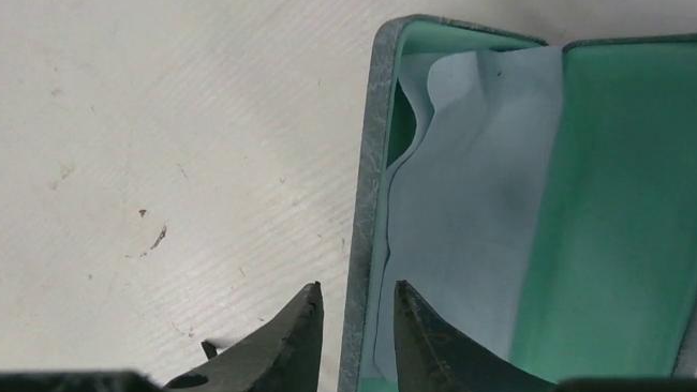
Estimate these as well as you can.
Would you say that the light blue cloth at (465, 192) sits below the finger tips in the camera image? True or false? False.
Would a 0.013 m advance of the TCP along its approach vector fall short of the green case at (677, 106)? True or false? true
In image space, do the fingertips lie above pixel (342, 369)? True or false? True.
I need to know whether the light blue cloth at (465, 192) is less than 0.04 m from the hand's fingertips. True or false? false
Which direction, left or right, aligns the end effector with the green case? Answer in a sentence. The answer is right.
